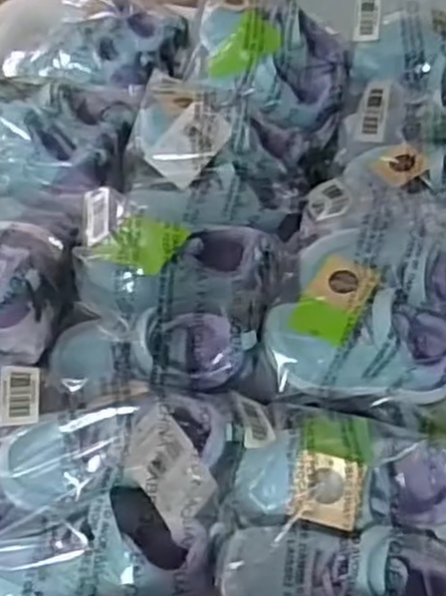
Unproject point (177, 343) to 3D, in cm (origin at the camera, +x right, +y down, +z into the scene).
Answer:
(-3.6, 3.6, 58.6)

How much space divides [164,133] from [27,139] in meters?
0.126

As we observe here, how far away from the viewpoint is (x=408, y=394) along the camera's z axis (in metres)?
0.592

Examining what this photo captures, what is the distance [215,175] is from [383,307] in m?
0.212

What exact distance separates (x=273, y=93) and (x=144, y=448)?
41.9 centimetres

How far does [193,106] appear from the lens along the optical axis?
706 millimetres

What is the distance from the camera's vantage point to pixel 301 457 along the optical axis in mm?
469

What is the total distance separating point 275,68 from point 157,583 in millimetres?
508

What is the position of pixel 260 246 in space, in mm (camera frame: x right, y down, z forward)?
(30, -41, 606)

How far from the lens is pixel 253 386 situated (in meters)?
0.593

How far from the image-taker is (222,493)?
0.504 metres

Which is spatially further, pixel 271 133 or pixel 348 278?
pixel 271 133

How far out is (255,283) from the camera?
58.8cm

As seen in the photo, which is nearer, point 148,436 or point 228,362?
point 148,436

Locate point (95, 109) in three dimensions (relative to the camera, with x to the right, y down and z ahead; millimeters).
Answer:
(-125, -184, 734)

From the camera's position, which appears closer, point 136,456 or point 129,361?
point 136,456

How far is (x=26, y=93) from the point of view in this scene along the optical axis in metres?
0.714

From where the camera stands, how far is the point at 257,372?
592 millimetres

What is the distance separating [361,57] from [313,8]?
777 mm

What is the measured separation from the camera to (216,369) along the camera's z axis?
1.854 feet

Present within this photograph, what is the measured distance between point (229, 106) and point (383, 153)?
15.1cm

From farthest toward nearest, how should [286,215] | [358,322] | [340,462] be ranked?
[286,215], [358,322], [340,462]

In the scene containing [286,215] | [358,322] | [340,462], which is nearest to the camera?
[340,462]
